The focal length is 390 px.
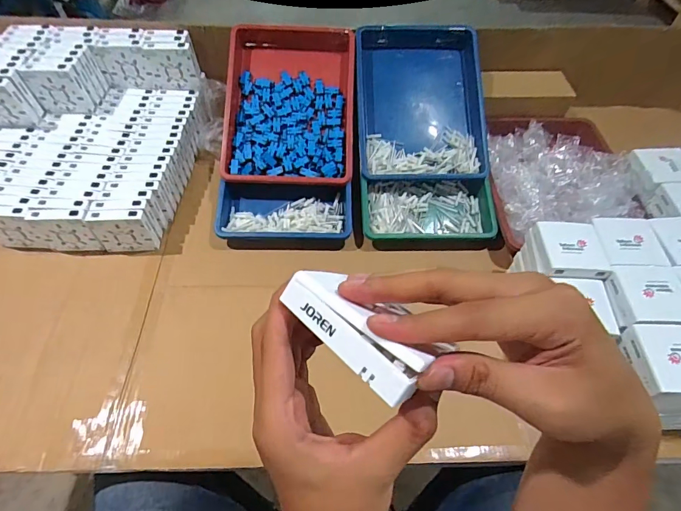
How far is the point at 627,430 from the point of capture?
21.0cm

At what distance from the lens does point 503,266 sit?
69.0 cm

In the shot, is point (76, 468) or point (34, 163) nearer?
point (76, 468)

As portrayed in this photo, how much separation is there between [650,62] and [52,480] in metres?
1.837

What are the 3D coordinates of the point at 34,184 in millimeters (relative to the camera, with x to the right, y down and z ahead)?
(-511, -118, 655)

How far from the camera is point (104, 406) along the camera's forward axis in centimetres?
53.9

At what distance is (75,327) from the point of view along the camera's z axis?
604 mm

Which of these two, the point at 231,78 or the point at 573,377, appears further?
the point at 231,78

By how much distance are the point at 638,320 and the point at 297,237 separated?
0.505 meters

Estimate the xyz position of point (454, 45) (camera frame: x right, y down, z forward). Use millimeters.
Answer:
(227, -416, 778)

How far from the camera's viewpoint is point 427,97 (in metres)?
0.780

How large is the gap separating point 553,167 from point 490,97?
0.627 ft

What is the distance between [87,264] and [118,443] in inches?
12.36

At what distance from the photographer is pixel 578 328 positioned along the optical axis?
188 mm

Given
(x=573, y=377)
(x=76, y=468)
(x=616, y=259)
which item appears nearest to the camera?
(x=573, y=377)

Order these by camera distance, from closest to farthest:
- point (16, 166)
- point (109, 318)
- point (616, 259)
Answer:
1. point (616, 259)
2. point (109, 318)
3. point (16, 166)

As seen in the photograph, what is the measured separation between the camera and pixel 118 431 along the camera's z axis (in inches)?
20.55

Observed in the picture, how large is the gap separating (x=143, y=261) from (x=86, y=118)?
32.0 cm

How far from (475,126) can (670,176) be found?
12.94 inches

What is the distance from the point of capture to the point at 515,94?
0.795 m

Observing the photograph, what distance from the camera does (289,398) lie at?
21.3 centimetres

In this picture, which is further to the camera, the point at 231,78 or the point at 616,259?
the point at 231,78

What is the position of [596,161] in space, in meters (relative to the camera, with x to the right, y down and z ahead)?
(0.483, -0.177, 0.737)
